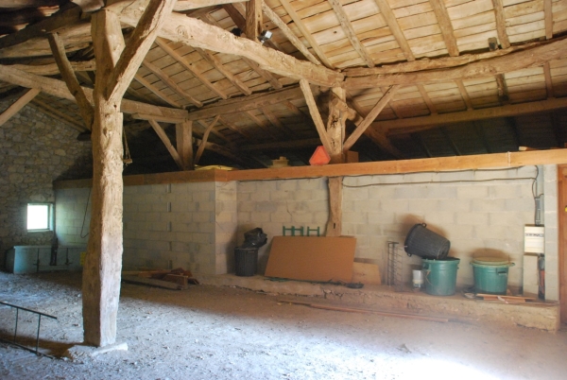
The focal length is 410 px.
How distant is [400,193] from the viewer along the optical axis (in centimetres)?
555

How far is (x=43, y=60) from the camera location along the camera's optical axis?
586 centimetres

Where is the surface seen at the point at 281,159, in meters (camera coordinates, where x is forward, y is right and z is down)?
(6.86, -0.04, -0.51)

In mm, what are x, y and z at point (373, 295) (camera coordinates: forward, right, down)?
(5312, 1157, 1351)

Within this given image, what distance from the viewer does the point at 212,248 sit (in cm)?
674

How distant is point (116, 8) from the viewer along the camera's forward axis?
145 inches

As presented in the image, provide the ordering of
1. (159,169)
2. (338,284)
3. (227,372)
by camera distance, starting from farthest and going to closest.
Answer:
1. (159,169)
2. (338,284)
3. (227,372)

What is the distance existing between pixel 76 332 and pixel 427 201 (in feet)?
14.3

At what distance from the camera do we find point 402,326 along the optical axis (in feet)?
14.8

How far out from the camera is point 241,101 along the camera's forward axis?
282 inches

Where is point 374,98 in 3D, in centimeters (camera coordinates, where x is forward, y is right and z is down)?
(678, 149, -149)

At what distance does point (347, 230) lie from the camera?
5984 mm

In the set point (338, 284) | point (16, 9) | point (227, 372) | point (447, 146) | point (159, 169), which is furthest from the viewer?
point (159, 169)

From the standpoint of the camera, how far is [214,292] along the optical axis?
20.3ft

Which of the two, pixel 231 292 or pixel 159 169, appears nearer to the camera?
pixel 231 292

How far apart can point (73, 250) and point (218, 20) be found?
6059 millimetres

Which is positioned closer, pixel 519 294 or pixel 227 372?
pixel 227 372

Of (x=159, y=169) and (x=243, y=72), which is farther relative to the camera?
(x=159, y=169)

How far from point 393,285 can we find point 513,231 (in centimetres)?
162

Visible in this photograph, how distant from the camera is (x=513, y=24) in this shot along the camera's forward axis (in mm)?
4777

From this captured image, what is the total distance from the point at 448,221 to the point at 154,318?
12.4ft

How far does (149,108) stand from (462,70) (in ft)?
16.7

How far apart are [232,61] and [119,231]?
349cm
